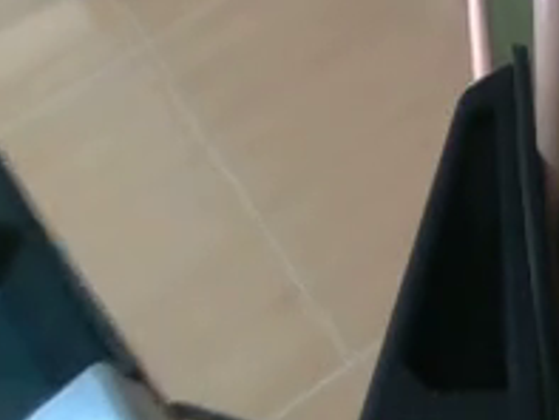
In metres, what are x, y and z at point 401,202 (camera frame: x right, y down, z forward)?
(0.180, -0.010, 1.345)

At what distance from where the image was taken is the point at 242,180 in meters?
1.49

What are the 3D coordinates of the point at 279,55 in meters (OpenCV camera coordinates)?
(0.004, -0.264, 1.590)

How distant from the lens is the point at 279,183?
1.46m

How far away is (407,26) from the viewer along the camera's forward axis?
1505mm

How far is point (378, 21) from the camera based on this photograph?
5.037ft

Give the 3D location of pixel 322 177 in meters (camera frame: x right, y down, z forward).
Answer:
(0.069, -0.050, 1.424)

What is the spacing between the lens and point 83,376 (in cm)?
49.1

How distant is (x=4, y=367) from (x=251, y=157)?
100.4cm

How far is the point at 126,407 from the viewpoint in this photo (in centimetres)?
47.6

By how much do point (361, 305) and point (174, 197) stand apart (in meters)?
0.39

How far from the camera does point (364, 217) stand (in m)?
1.36

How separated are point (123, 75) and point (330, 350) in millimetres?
704

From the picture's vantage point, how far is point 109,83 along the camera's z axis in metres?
1.72

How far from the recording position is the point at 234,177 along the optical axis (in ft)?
4.90

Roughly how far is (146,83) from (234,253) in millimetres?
422
